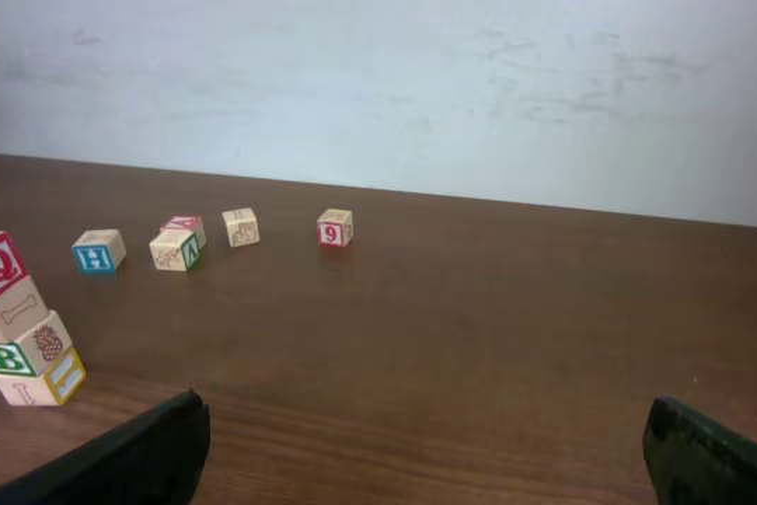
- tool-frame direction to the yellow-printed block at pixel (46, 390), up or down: down
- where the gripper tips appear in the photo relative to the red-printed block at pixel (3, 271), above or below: below
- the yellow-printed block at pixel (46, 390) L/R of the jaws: left
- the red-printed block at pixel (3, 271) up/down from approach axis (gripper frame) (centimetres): down 4.6
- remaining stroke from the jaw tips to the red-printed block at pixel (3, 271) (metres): 0.155
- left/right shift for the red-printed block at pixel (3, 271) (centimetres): left 24.1
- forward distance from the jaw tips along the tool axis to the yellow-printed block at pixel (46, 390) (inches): 6.0
